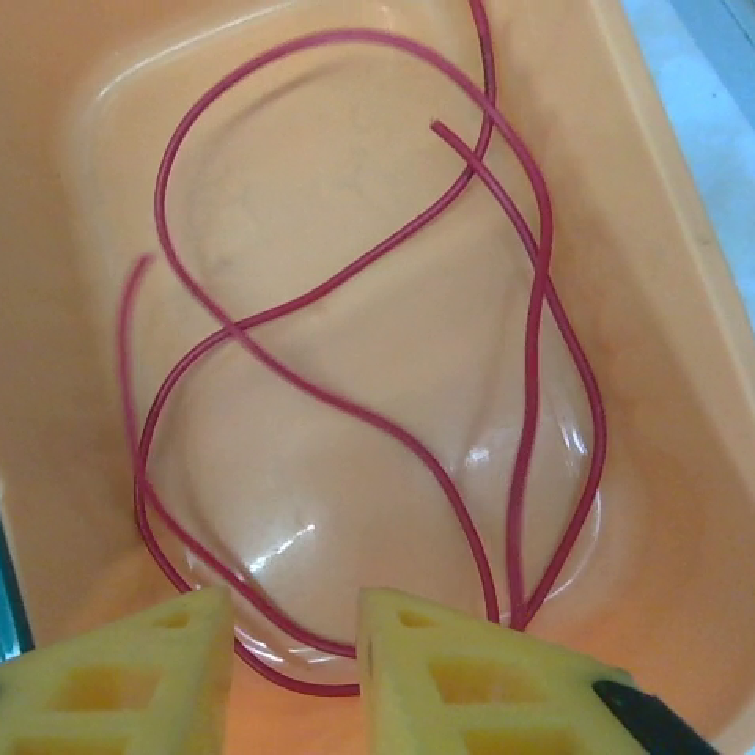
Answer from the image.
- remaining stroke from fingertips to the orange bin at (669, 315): 5.6 centimetres.
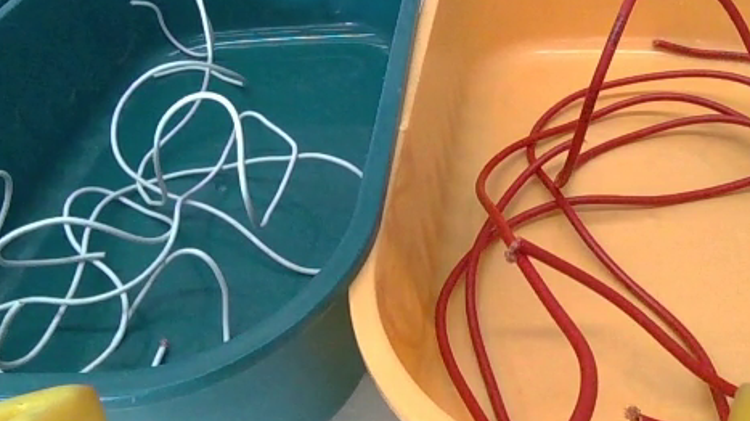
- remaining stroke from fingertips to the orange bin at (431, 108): 12.1 centimetres.
